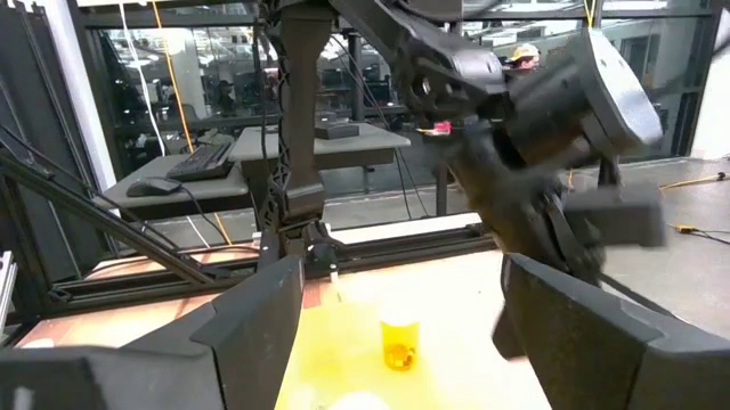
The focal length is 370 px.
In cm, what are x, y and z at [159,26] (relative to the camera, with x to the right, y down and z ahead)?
(-165.1, -138.2, 282.7)

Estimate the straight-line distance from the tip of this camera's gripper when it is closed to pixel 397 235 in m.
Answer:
0.59

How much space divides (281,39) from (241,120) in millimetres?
3013

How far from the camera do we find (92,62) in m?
2.77

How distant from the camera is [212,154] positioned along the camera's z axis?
108.5cm

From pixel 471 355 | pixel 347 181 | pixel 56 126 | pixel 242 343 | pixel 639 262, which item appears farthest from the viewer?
pixel 347 181

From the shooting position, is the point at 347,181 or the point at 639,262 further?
the point at 347,181

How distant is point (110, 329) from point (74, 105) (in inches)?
113.62

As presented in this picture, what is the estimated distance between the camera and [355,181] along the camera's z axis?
3.55 metres

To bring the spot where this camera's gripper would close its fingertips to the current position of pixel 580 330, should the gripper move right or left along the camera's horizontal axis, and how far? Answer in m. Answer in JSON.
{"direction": "right", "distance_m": 0.030}

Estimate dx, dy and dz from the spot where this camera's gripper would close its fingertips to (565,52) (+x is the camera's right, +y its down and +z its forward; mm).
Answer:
(123, -124, 144)

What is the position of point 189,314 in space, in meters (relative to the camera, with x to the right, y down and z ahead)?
(-0.034, 0.021, 0.069)

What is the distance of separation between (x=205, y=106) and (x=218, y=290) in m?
3.01

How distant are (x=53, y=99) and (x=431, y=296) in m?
2.88

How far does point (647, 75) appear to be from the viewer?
382.4 centimetres

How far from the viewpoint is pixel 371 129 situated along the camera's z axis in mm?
1112

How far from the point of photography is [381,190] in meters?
3.59

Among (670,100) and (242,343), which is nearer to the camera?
(242,343)

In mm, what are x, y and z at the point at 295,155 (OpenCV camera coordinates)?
(-105, -69, 510)

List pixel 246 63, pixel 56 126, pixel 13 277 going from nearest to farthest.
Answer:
pixel 13 277
pixel 56 126
pixel 246 63

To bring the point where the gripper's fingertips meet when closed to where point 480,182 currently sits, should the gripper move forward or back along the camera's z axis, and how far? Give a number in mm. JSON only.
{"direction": "forward", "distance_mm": 160}

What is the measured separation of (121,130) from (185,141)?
501mm

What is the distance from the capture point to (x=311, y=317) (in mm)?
382

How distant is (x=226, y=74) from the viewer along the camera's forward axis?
10.099ft

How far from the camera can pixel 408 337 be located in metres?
0.37

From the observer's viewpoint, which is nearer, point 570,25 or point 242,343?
point 242,343

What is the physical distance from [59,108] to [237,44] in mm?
1326
